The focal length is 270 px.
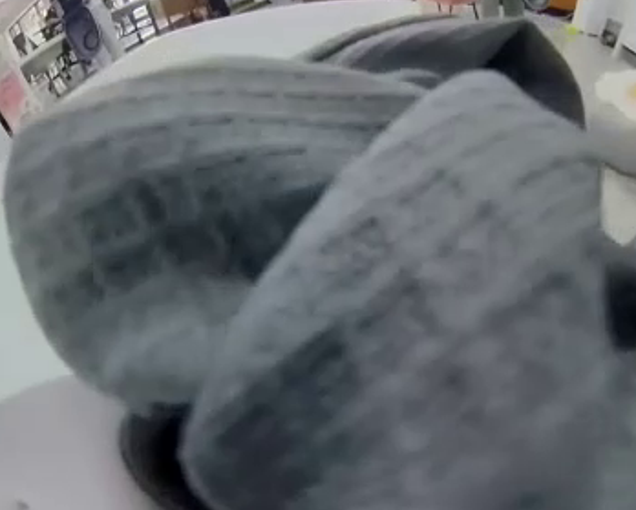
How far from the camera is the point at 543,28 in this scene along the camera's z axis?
1556 millimetres

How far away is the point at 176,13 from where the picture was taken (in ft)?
9.295

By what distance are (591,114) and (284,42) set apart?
3.671ft

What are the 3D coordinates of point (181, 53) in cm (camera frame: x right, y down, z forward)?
(-38.0, -47.5, 59.1)

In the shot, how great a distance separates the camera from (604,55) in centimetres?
109.8

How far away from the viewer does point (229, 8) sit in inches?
121.70

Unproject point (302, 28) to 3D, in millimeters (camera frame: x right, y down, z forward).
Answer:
(-64, -472, 482)

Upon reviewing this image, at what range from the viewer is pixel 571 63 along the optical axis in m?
1.096

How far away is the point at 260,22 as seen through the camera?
1.632 feet

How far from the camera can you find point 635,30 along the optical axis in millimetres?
727

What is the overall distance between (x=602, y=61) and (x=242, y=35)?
2632mm

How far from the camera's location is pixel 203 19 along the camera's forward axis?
3116 mm

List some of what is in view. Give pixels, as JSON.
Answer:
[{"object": "cloth", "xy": [417, 333]}]
